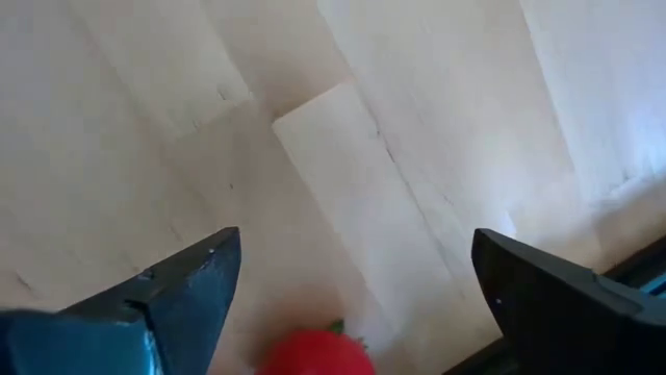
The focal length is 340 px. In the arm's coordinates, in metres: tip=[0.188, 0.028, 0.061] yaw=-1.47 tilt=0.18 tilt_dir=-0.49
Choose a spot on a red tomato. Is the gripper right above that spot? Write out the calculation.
Red tomato: pixel (315, 352)
Spot straight below the gripper: (339, 195)
Gap right in the picture ≈ -0.014 m
Gap up in the picture ≈ -0.069 m
Picture right, in the arm's axes = (cos(yaw), sin(yaw)) = (cos(-1.47), sin(-1.47)) = (0.101, -0.995)
Picture up, in the arm's axes = (-sin(yaw), cos(yaw)) = (0.995, 0.101)
Move = gap right × picture right + gap up × picture up = -0.014 × (0.101, -0.995) + (-0.069) × (0.995, 0.101) = (-0.070, 0.007) m
New position = tip + move = (0.188, 0.028) + (-0.070, 0.007) = (0.118, 0.035) m
Distance to move = √((-0.070)² + 0.007²) = 0.070 m
Lined up (within 0.02 m)? 0.070 ≥ 0.02, so no
